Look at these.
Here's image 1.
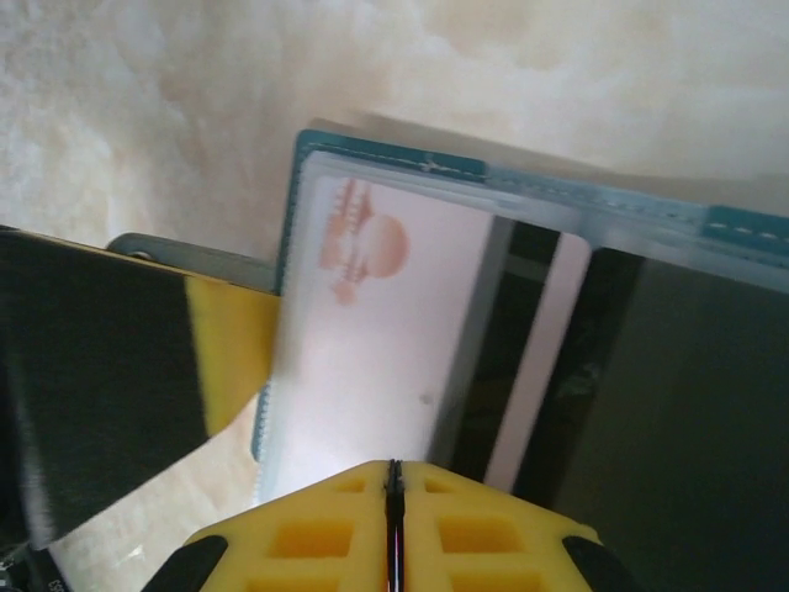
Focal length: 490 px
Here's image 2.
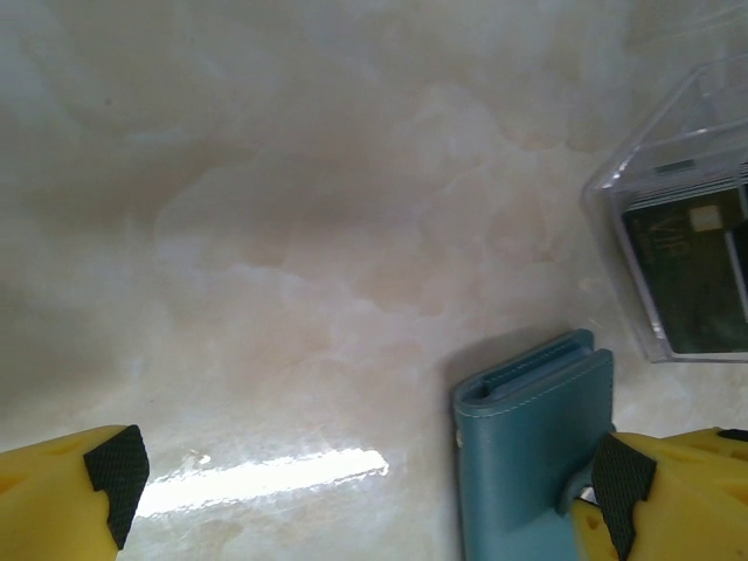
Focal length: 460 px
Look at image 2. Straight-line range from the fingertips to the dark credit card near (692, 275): 164 mm.
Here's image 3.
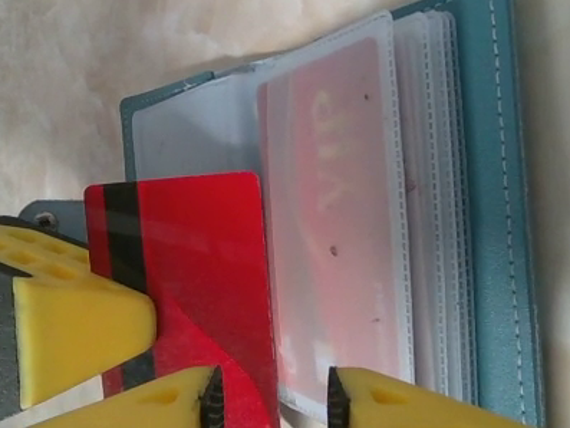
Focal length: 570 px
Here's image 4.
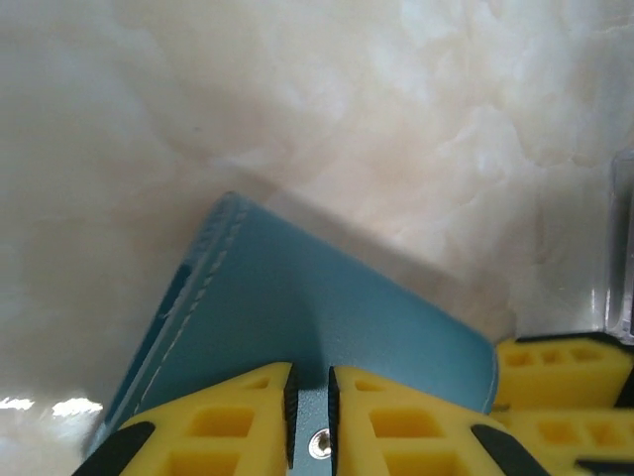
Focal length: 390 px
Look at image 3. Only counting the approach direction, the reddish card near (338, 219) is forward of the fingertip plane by 48 mm.
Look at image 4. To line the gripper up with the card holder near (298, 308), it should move 4 mm left and 18 mm up.
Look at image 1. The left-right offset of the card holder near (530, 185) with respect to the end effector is 26 mm right.
